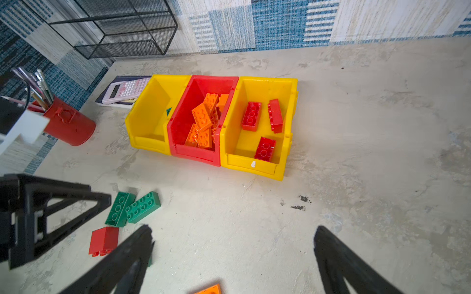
> To line up with the gripper, should the green brick at (125, 199) travel right or left across the picture?
A) right
B) left
A
> If you use the yellow bin at (255, 89) as a reference, is the green brick at (125, 199) on the left or the right in the photo?
A) right
B) left
B
> Up or down in the image: which way must the yellow bin at (255, 89) move to reach the green brick at (125, 199)?
A) down
B) up
A
> Would the gripper's fingertips be past the yellow bin at (255, 89) after a 40 centimeters push forward?
A) Yes
B) No
A
